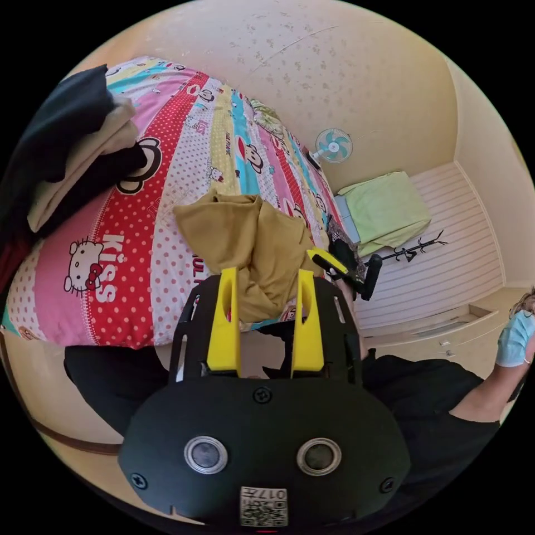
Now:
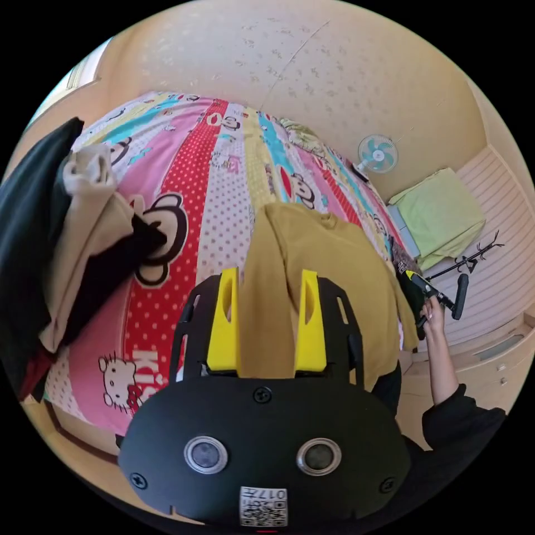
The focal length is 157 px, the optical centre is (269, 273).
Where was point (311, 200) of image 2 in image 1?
[259, 167]
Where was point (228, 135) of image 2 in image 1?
[202, 105]
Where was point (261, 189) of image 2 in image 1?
[219, 149]
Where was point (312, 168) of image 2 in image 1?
[268, 144]
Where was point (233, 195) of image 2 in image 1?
[197, 148]
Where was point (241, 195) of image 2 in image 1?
[203, 149]
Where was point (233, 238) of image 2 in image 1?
[193, 174]
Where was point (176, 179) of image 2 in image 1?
[156, 129]
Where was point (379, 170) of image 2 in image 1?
[331, 160]
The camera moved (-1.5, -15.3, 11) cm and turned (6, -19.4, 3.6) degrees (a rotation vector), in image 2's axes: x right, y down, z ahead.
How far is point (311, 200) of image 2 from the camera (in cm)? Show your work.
Same point in image 1: (259, 167)
Lens distortion: too large to triangulate
Depth by eye ≈ 57.5 cm
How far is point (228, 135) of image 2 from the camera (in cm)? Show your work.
Same point in image 1: (202, 105)
Lens distortion: too large to triangulate
Depth by eye ≈ 55.5 cm
